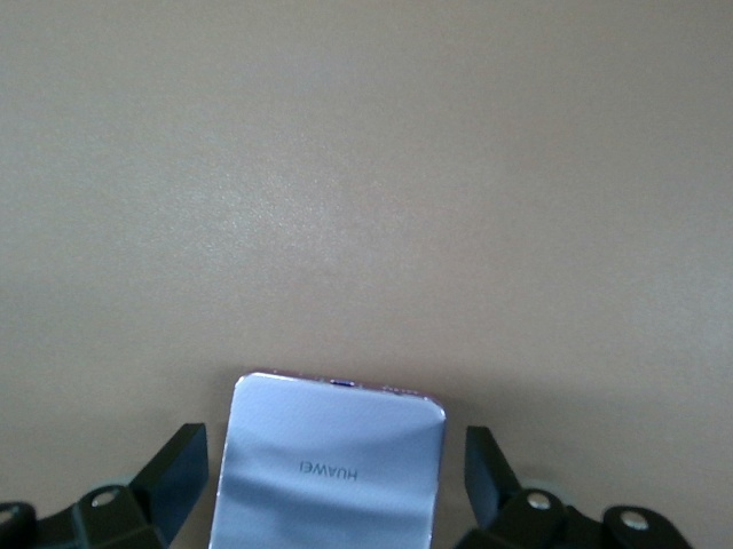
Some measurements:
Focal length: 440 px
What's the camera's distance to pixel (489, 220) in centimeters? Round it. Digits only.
18

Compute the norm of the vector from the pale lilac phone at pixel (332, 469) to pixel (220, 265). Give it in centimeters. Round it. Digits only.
9

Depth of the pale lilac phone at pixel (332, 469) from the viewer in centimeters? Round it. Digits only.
15

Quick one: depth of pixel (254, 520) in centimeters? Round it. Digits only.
15

